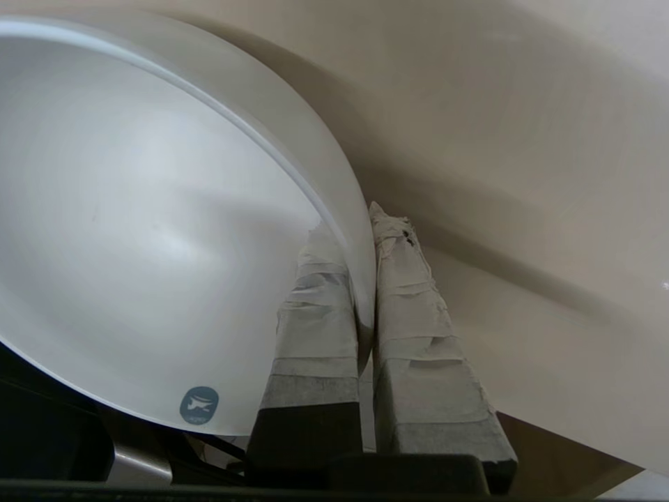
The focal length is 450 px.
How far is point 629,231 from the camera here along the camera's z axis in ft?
0.521

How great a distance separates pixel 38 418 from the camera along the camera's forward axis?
37.6 cm

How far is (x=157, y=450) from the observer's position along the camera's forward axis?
392mm

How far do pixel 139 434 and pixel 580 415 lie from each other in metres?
0.353

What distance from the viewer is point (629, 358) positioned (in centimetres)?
19.9

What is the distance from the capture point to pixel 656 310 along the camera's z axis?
0.181m

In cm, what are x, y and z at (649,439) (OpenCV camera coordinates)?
(16.0, 9.6, 22.9)

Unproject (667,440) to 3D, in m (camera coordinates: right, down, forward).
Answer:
(0.168, 0.095, 0.227)

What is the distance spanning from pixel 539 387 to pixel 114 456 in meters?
0.351

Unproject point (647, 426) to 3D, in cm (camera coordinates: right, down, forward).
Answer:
(15.5, 8.7, 22.3)

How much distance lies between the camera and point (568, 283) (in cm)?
17.7

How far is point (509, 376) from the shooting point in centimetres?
21.4

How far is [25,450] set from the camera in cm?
36.3

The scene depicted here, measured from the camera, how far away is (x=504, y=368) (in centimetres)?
21.1

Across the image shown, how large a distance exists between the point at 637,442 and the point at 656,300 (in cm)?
10.0
